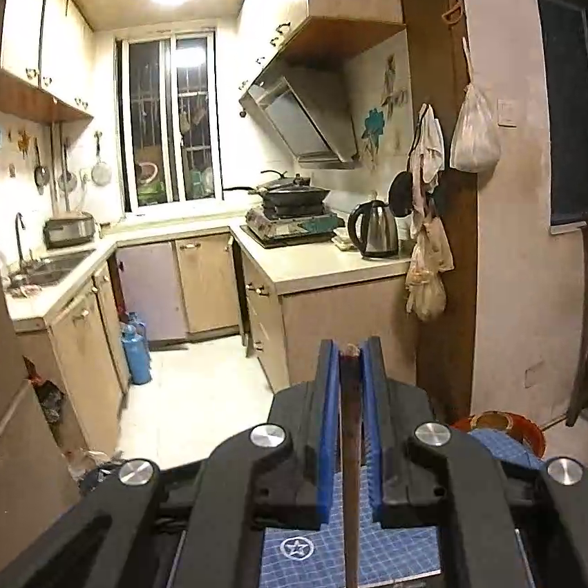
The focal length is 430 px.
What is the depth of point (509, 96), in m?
1.25
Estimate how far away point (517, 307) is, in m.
1.42
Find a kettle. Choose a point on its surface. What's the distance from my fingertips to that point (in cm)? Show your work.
Where the fingertips would meet: at (351, 363), depth ≈ 13.1 cm
Kettle: at (377, 239), depth ≈ 161.9 cm
Forward = object depth − fingertip depth = 161.9 − 13.1 = 148.8 cm
Right of the fingertips ≈ 9.8 cm
Down from the fingertips ≈ -8.4 cm
Distance = √(forward² + right² + down²) = √(148.8² + 9.8² + (-8.4)²) = 149.4 cm
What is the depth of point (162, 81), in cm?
283.0
